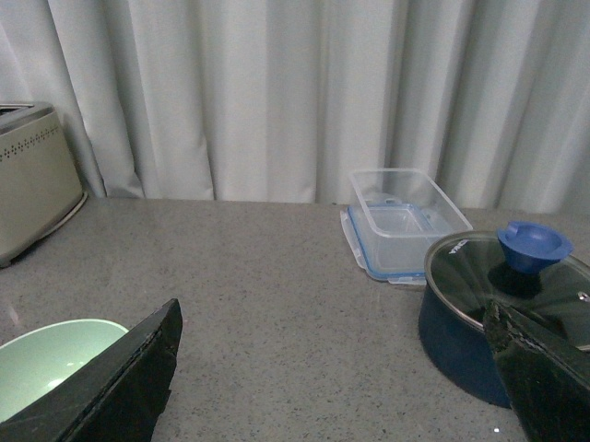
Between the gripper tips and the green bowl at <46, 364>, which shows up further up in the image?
the gripper tips
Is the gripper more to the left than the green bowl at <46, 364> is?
no
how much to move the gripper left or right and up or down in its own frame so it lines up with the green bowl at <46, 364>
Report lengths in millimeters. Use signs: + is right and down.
(-239, 210)
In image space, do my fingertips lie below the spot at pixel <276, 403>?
no
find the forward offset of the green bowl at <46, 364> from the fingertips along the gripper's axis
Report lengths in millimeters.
151
